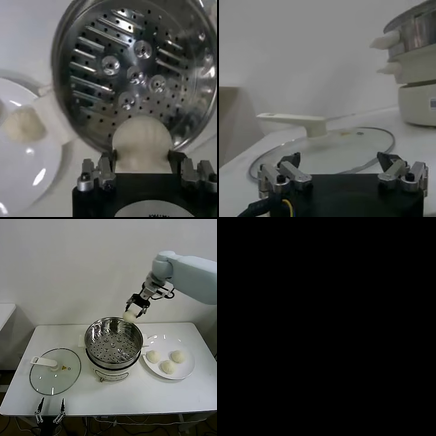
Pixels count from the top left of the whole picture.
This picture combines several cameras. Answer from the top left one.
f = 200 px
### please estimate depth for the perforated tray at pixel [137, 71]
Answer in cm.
The perforated tray at pixel [137, 71] sits about 38.0 centimeters away.

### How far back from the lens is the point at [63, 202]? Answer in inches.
I'd say 19.9 inches.

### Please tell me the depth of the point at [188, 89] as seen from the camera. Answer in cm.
The point at [188, 89] sits about 40.8 centimeters away.

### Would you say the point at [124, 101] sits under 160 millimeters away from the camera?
no

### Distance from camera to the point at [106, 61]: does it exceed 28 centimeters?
yes

